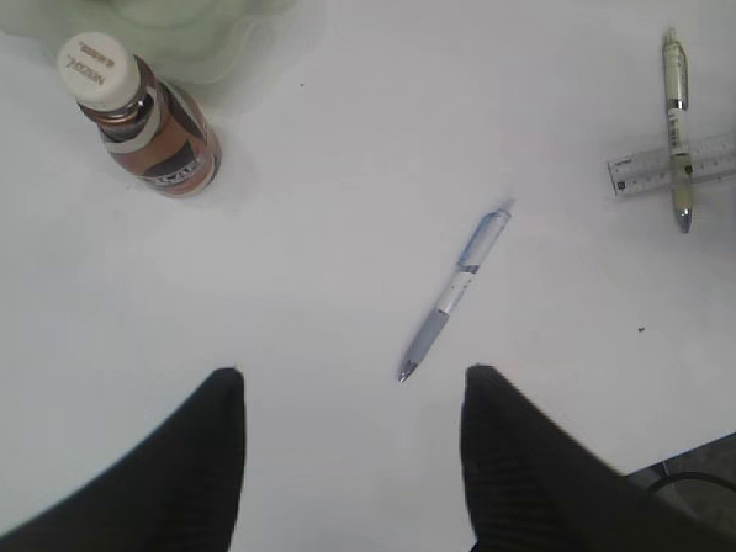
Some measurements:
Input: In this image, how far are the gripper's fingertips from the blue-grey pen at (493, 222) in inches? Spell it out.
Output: thirteen inches
